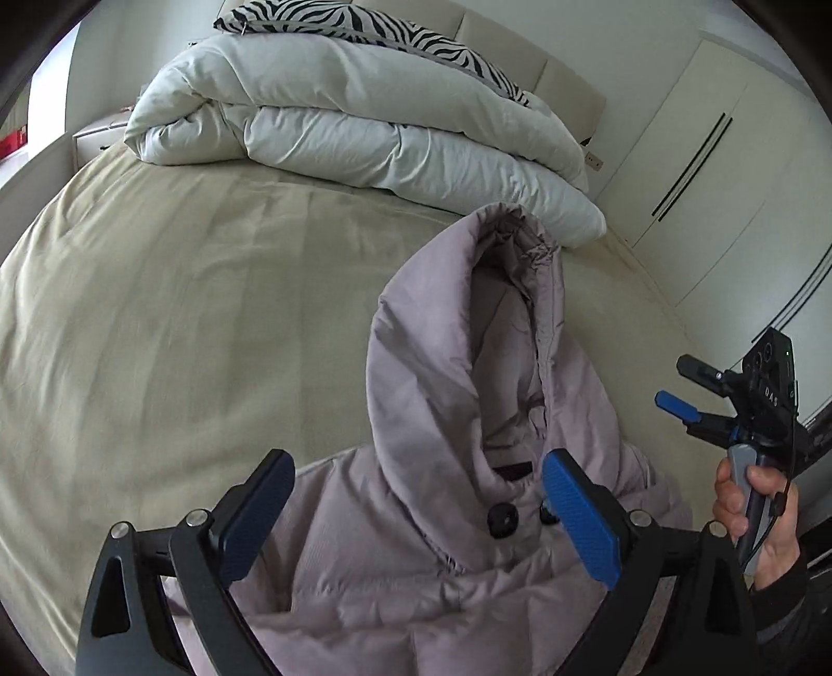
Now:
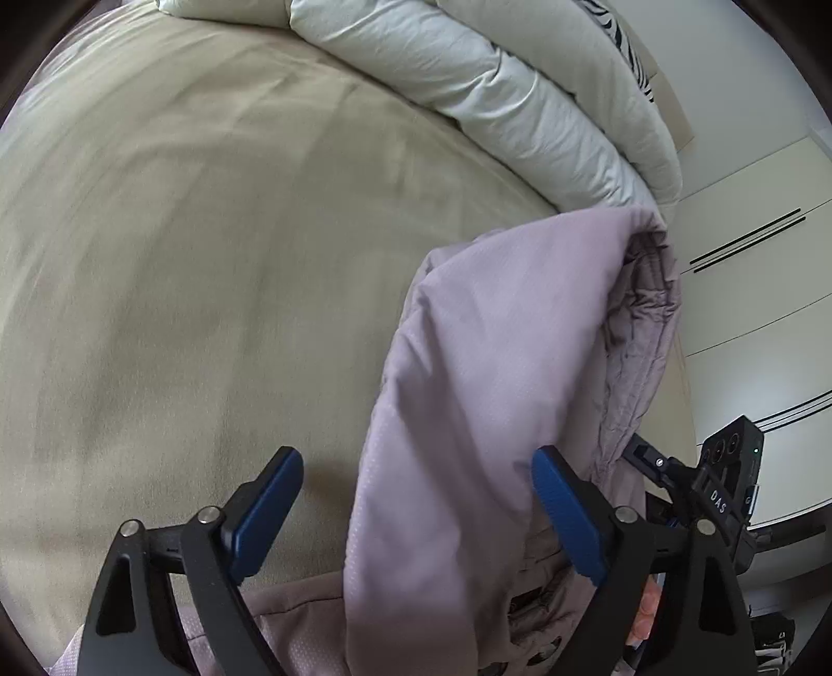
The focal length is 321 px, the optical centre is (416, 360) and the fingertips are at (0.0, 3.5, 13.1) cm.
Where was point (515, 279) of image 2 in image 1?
[423, 273]
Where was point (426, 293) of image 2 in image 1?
[383, 298]
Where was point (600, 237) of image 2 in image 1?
[460, 232]
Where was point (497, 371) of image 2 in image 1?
[427, 318]
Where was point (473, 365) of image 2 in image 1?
[415, 321]
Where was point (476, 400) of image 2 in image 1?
[421, 335]
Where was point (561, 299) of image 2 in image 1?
[445, 272]
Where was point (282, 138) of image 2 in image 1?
[285, 244]
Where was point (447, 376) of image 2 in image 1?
[403, 329]
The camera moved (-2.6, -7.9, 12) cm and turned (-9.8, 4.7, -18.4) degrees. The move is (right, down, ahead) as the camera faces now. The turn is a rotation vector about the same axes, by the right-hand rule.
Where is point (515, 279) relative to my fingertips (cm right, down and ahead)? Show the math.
Same point in image 1: (423, 273)
Lens distortion: small
Corrected for the turn = (423, 273) rotated by (9.8, -4.7, 18.4) degrees = (435, 215)
Disparity in x = 435 - 515 = -80 px
Pixels from centre = 435 - 416 = 19 px
Depth = (focal length * move right - pixels from centre * move ahead) / disparity = (321 * (-2.6) - 19 * 12) / (-80) = (-834.6 - 228) / (-80) = -1062.6 / (-80) = 13.3 cm
Right of the camera ~ 4.3 cm
Down from the camera ~ -3.5 cm
Offset = (right, down, depth) - fingertips = (4.3, -3.5, 13.3) - (0.0, 3.5, 13.1) = (4.3, -7.0, 0.2) cm
Between the fingers? no
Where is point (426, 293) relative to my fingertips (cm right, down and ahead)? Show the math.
Same point in image 1: (383, 298)
Lens distortion: small
Corrected for the turn = (383, 298) rotated by (9.8, -4.7, 18.4) degrees = (386, 226)
Disparity in y = 226 - 293 = -67 px
Pixels from centre = 226 - 360 = -134 px
Depth = (focal length * move down - pixels from centre * move ahead) / disparity = (321 * (-7.9) - (-134) * 12) / (-67) = (-2535.9 - (-1608)) / (-67) = -927.9 / (-67) = 13.8 cm
Right of the camera = (x - centre x) * depth / focal length = (426 - 416) * 13.8 / 321 = 0.4 cm
Down from the camera = (y - centre y) * depth / focal length = (293 - 360) * 13.8 / 321 = -2.9 cm
Offset = (right, down, depth) - fingertips = (0.4, -2.9, 13.8) - (0.0, 3.5, 13.1) = (0.4, -6.4, 0.7) cm
Between the fingers? no
